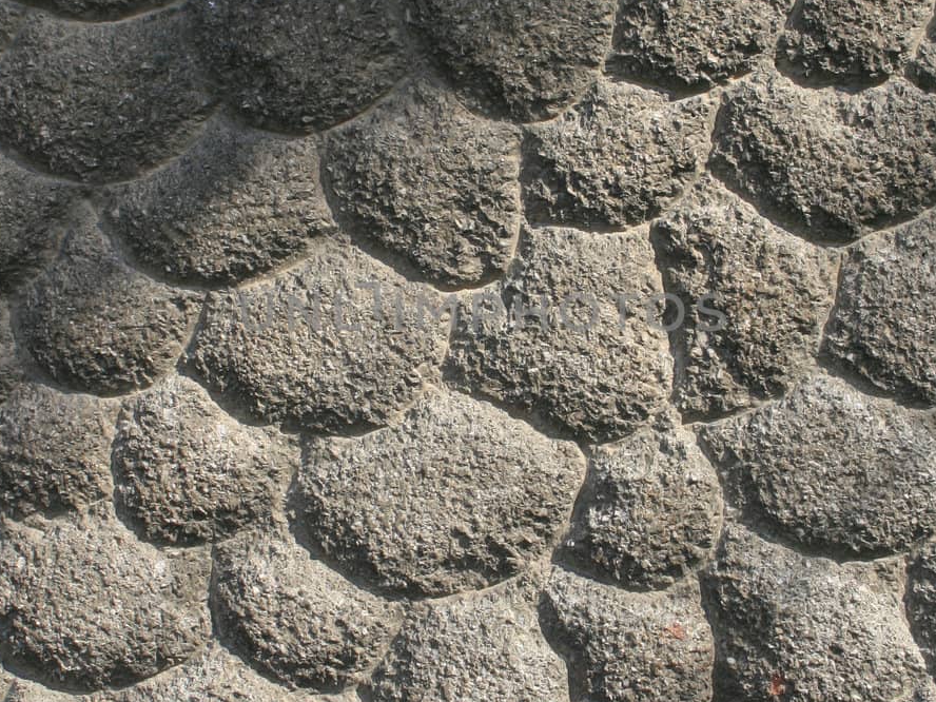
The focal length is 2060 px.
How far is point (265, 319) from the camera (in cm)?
142.5
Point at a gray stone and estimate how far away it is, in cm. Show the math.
Position in the image: (440, 498)
Edge pixels: (305, 508), (578, 481)
Apparent size = √((578 - 305)² + (508 - 481)²) = 274 px
Real size ≈ 19.0 cm
Depth = focal length · real size / apparent size = 2060 · 19.0 / 274 = 142.8 cm
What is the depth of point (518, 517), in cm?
142.4
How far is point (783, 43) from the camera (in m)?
1.419
